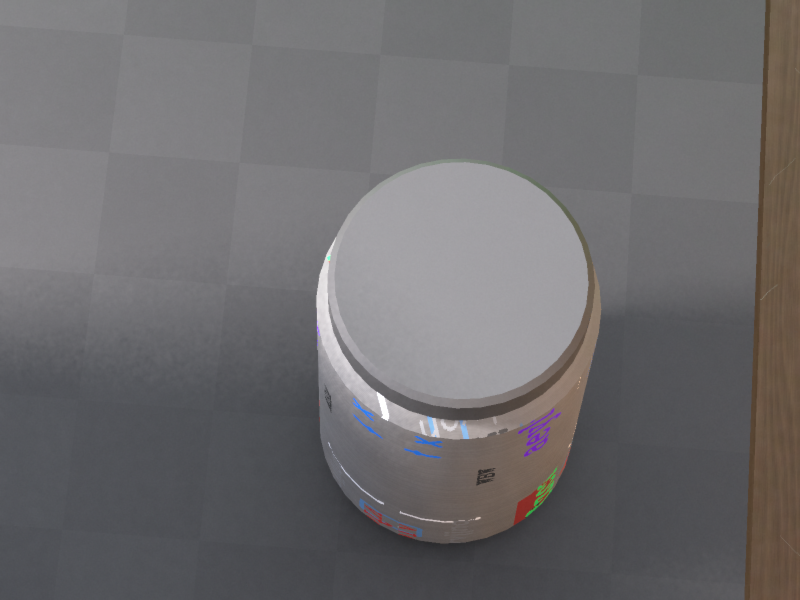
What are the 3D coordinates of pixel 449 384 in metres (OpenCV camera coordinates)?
(0.014, 0.024, 0.793)

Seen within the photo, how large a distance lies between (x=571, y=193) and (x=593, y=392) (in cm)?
7.1

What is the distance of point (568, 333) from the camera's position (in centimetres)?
79.9

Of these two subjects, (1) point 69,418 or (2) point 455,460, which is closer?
(2) point 455,460

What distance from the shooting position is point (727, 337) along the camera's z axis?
0.943 metres

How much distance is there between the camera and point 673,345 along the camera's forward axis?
3.088ft

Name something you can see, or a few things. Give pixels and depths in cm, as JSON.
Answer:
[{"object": "jar", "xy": [454, 348], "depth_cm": 79.7}]

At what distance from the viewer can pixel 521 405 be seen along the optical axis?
0.803m

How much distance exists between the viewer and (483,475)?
2.769 feet

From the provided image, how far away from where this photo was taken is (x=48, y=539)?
0.914m

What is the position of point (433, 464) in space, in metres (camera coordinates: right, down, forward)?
(0.010, 0.048, 0.833)

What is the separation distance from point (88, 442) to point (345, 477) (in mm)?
90

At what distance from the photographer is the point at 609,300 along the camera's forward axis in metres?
0.947

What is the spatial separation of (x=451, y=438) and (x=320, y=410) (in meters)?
0.093

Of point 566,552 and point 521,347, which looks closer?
point 521,347

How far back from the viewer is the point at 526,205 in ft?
2.666

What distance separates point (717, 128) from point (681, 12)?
0.148 ft
